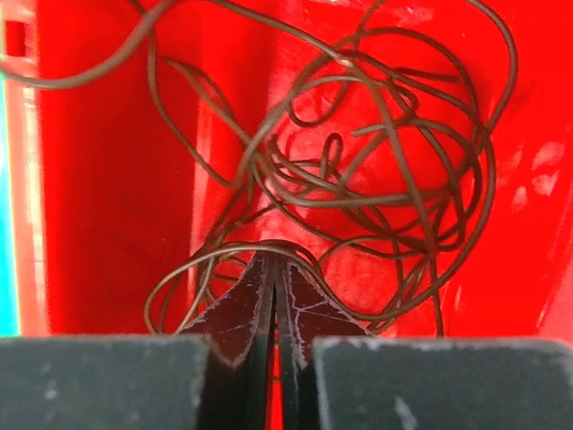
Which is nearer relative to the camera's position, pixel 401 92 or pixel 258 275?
pixel 258 275

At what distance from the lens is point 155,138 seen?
130 mm

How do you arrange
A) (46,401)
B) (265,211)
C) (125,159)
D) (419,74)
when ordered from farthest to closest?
(265,211) > (419,74) > (125,159) > (46,401)

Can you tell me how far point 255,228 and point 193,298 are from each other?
33 millimetres

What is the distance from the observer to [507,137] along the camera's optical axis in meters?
0.14

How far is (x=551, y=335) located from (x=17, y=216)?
0.376 ft

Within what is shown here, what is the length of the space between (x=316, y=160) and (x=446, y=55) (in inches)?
2.05

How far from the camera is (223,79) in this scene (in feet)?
0.47

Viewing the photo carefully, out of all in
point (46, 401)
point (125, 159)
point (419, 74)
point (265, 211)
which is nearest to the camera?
point (46, 401)

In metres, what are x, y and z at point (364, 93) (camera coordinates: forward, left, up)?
(0.149, -0.025, 0.039)

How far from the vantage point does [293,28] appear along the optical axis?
0.14m

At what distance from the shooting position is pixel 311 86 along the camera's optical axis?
148mm

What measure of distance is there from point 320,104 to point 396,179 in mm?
36

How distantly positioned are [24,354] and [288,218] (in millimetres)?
136

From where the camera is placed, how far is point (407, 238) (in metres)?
0.16

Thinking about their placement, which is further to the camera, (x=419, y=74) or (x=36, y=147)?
(x=419, y=74)

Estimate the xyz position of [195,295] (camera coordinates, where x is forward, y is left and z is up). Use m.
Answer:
(0.164, 0.032, -0.028)

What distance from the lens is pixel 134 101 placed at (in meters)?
0.12

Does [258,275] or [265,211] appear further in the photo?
[265,211]

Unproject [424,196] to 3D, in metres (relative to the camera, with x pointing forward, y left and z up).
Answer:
(0.151, -0.045, 0.006)

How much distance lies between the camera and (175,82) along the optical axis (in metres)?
0.13

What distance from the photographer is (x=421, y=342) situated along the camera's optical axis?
0.03m

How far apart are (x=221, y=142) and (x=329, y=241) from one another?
0.05m
